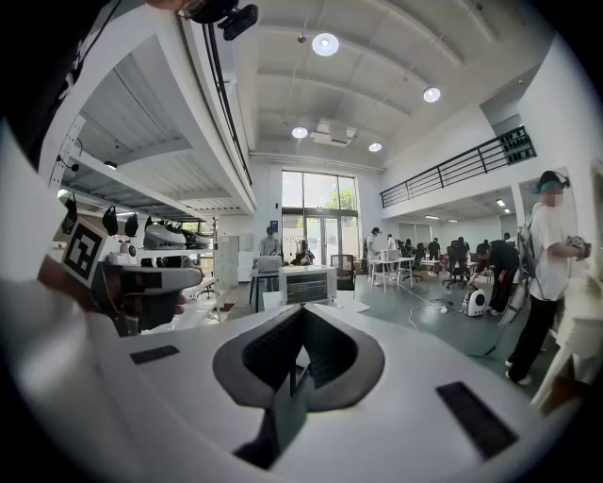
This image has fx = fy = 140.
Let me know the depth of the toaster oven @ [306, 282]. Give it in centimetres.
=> 108.3 cm.
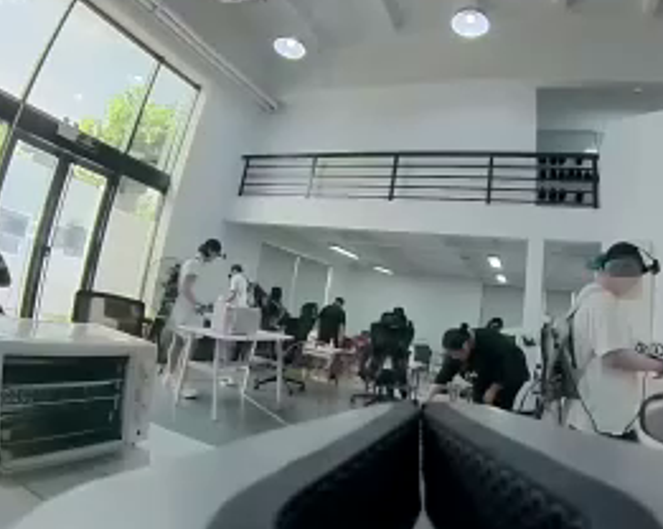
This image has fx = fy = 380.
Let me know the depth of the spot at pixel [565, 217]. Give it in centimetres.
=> 489.8 cm.
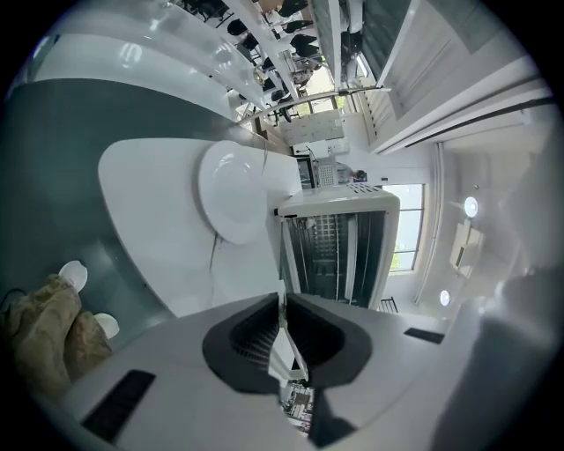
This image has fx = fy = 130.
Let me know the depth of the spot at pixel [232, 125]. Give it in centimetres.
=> 126.7 cm.
